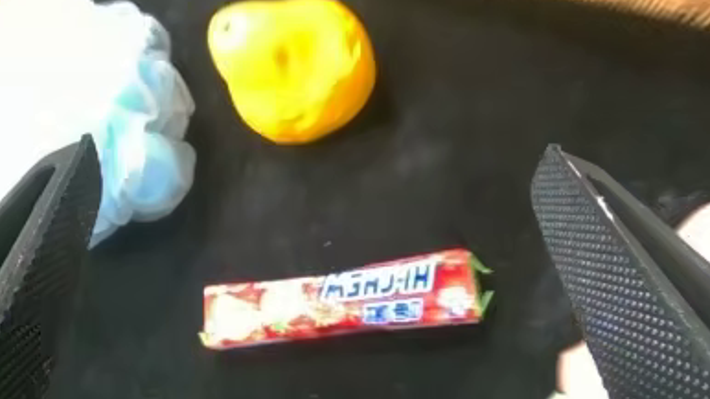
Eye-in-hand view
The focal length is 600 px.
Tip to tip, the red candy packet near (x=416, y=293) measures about 126 mm.
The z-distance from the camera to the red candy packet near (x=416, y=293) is 251 mm.
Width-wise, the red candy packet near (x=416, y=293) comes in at 25 mm.
